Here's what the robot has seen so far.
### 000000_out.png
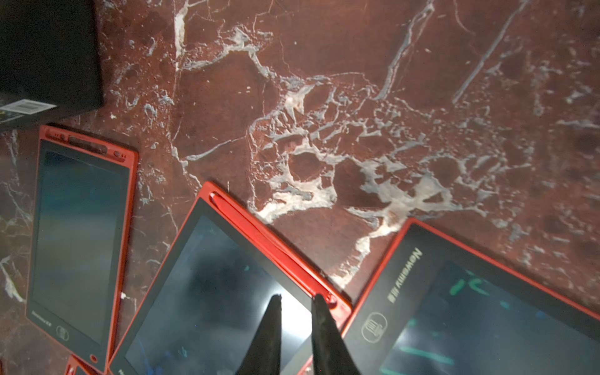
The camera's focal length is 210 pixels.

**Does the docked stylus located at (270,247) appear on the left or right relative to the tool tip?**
left

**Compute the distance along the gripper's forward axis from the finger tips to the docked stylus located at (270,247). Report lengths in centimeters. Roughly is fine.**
6 cm

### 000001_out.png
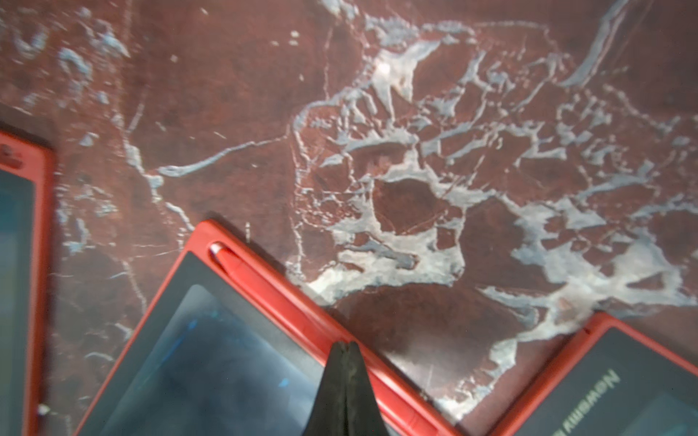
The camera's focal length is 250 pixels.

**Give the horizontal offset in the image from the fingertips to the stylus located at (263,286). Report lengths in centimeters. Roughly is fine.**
left: 3 cm

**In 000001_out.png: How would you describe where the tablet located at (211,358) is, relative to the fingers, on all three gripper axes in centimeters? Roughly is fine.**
left: 6 cm; down: 2 cm; forward: 1 cm

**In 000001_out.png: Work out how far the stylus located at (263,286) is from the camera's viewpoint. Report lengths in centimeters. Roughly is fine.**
10 cm

